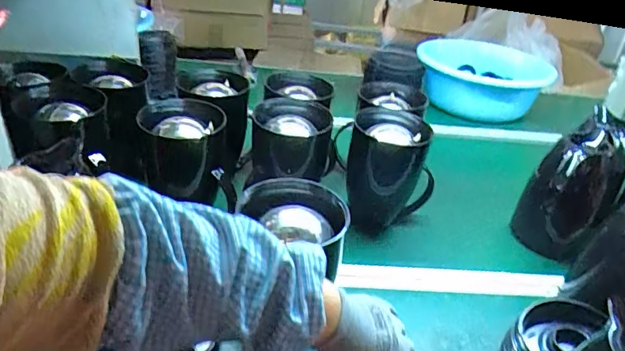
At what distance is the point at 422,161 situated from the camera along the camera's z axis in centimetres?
81.2

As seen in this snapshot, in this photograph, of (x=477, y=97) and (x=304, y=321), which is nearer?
(x=304, y=321)

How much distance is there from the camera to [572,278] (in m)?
0.721

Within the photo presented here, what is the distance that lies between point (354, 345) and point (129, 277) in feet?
0.728

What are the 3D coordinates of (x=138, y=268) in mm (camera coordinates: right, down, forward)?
(-115, 61, 315)

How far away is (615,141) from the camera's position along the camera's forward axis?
0.838 meters

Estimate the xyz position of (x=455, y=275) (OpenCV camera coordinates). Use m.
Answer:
(0.228, 0.160, 0.764)

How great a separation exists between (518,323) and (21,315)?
582 millimetres

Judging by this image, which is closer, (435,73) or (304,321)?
(304,321)

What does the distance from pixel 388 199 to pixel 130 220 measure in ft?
1.952

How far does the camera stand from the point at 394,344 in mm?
468

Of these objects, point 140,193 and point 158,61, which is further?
point 158,61

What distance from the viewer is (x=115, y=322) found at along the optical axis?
31.8 cm

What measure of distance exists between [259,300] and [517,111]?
120.5cm

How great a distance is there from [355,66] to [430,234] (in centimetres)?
200.6

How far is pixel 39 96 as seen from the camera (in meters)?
0.719

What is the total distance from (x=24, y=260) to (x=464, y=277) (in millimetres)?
653

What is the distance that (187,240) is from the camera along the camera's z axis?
1.170 ft

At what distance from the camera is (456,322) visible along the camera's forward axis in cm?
67.6

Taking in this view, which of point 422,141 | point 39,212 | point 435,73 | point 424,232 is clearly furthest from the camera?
point 435,73

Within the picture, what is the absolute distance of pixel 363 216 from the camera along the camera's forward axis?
88.1 cm

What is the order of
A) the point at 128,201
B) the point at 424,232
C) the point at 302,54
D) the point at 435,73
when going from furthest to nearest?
the point at 302,54 > the point at 435,73 > the point at 424,232 > the point at 128,201

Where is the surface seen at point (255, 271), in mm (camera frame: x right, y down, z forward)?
(-46, 78, 389)
